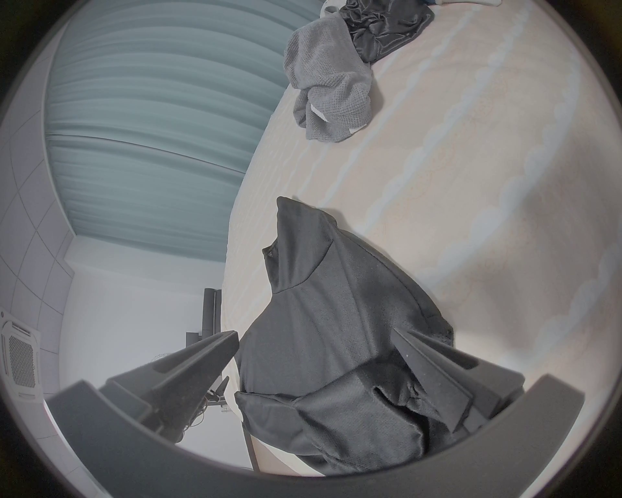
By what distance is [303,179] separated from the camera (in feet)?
0.923

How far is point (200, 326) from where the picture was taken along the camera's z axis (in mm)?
1907

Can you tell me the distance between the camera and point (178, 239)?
1.914 metres

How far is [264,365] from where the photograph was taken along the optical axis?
0.965 ft

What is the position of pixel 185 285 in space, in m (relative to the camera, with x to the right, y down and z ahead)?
(-1.766, 0.523, 2.015)

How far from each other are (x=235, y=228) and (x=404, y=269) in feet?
3.268

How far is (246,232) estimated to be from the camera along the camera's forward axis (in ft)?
2.066

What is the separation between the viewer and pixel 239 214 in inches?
36.76

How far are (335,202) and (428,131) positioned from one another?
125mm

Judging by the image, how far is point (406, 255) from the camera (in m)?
0.119

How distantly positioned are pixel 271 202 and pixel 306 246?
24.4 centimetres

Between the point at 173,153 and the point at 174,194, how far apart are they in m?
0.461

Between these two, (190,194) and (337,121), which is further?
(190,194)

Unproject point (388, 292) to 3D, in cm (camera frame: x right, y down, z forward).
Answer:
(5.9, 3.3, 11.8)

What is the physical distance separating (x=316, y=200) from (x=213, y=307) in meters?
2.383

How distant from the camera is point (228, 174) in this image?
54.92 inches

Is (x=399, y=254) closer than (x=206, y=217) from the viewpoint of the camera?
Yes

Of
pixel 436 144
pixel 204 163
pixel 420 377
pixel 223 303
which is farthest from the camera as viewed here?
pixel 204 163

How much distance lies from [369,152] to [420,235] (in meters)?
0.111

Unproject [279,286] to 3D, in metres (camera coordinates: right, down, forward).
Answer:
(-0.051, 0.063, 0.275)

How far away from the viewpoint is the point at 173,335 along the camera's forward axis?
1678 mm

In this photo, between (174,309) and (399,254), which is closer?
(399,254)

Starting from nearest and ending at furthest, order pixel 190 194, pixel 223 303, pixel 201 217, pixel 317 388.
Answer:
pixel 317 388 < pixel 223 303 < pixel 190 194 < pixel 201 217
